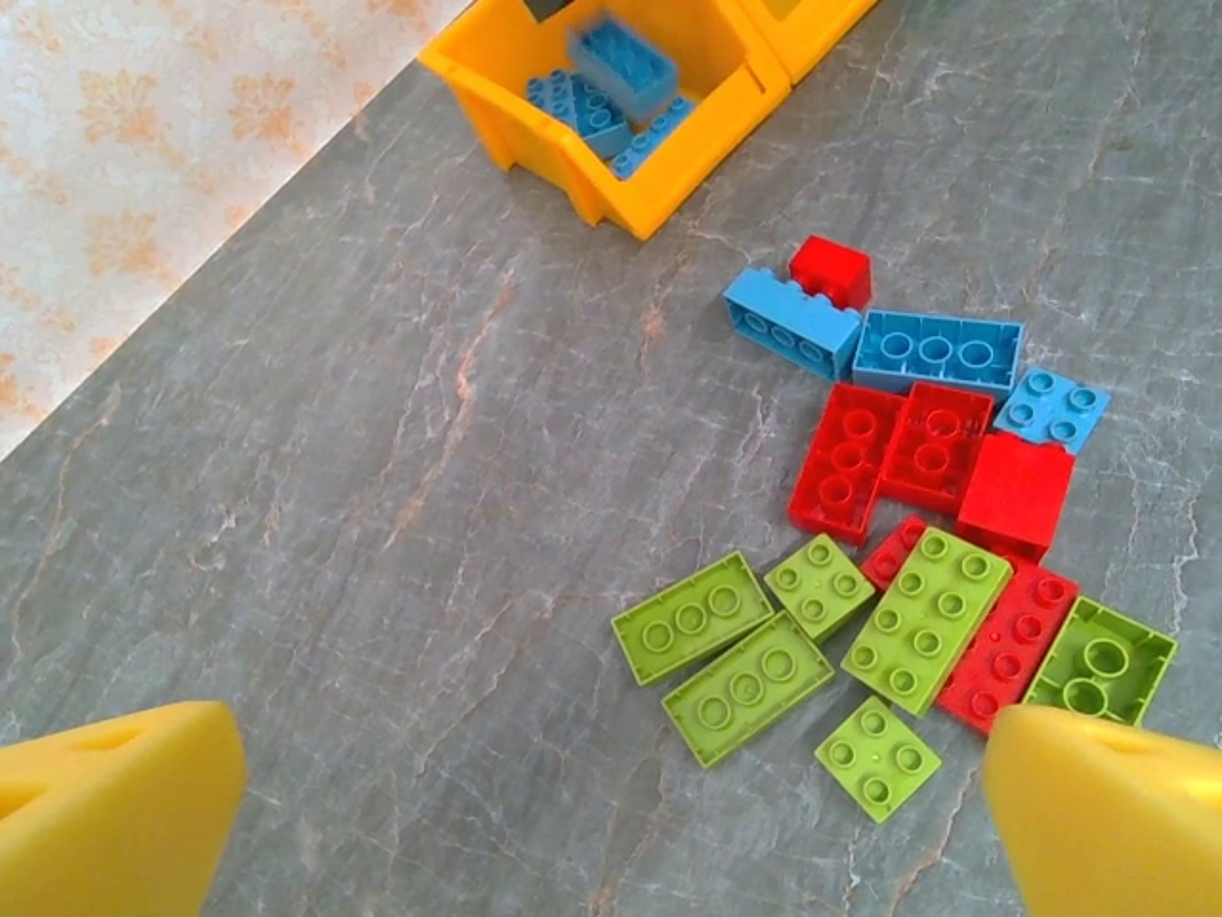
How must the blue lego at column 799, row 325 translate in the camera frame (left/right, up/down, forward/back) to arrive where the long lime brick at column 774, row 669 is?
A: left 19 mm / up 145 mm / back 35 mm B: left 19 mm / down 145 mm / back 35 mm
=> B
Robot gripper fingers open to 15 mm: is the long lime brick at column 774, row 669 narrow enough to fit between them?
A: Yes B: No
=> B
